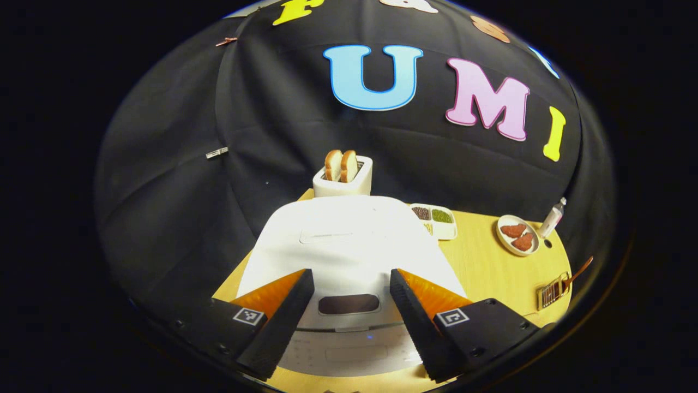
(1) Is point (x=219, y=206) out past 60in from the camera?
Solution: nope
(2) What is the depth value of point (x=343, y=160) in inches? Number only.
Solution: 16.6
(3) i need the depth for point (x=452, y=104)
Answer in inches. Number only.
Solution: 16.0
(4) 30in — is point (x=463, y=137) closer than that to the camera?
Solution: yep
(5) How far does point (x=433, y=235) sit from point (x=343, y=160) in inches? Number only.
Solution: 13.1
